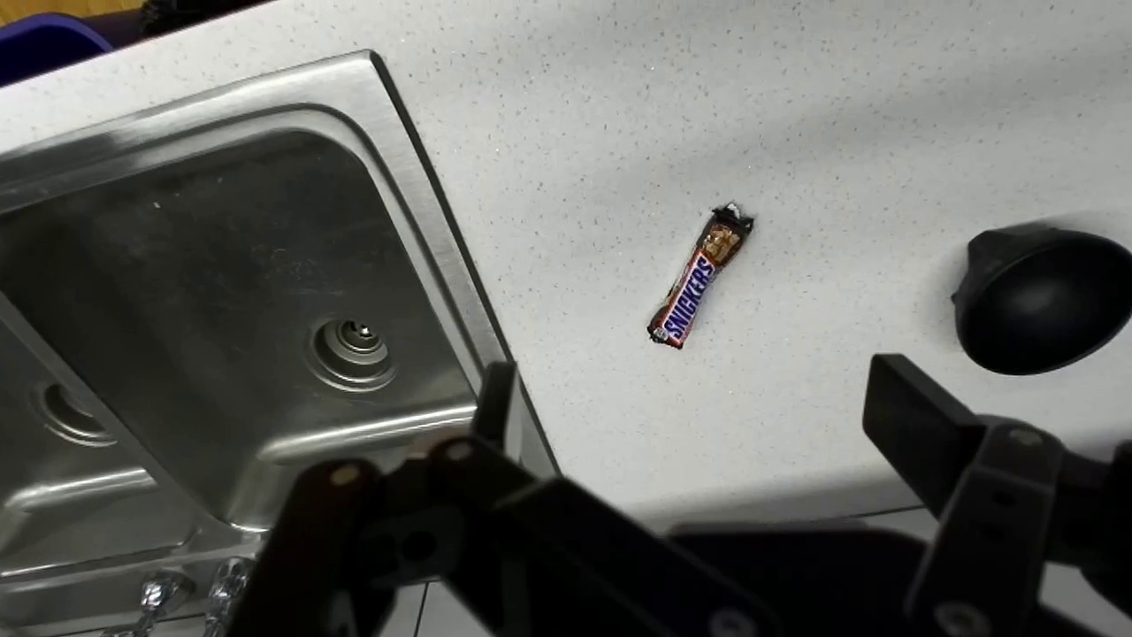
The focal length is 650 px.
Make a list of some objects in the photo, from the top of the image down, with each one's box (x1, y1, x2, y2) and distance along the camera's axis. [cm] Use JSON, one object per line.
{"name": "stainless steel sink", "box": [0, 53, 507, 634], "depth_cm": 70.9}
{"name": "snickers bar", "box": [647, 203, 753, 349], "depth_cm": 49.1}
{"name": "black bowl", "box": [952, 226, 1132, 375], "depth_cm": 50.9}
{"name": "chrome faucet", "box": [102, 571, 195, 637], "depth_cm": 79.1}

